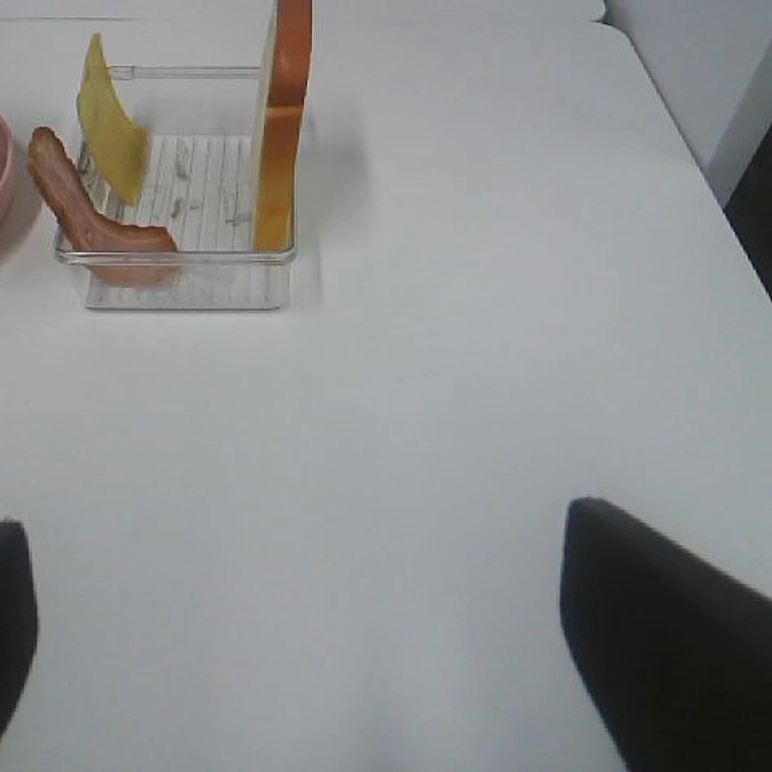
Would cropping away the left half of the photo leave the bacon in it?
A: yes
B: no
B
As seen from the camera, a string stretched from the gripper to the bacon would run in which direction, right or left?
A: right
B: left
B
